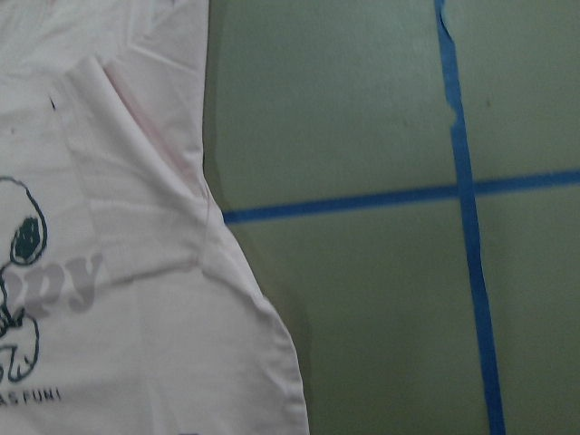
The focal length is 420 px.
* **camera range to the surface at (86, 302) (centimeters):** 32.1
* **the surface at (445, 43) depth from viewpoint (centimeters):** 29.0
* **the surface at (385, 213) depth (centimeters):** 28.8
